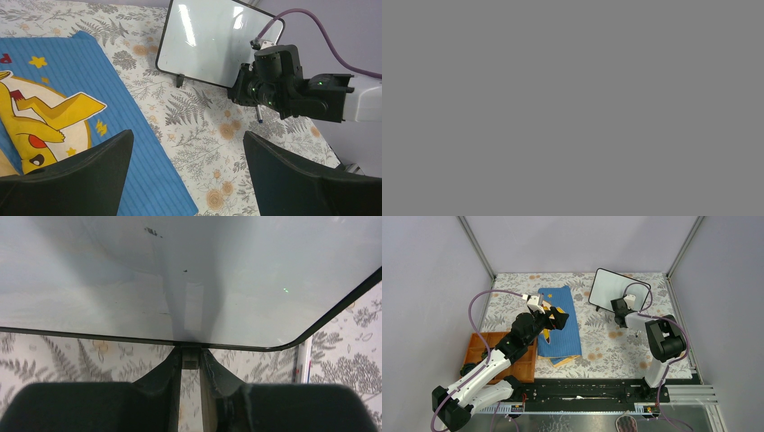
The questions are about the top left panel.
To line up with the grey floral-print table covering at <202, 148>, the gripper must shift right.
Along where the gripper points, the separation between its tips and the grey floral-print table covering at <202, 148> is 5.5 inches.
